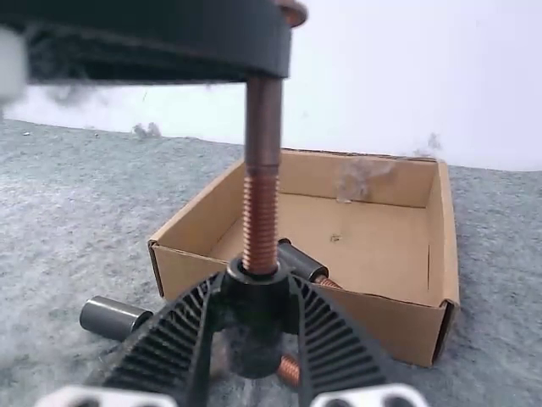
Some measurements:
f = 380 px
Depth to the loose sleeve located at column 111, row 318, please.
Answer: 20.6 cm
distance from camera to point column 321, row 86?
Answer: 45.1 cm
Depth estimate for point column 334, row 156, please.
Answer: 33.4 cm
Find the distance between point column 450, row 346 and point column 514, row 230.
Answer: 13.9 cm
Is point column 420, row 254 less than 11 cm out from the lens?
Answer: no
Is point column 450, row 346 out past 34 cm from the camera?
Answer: no
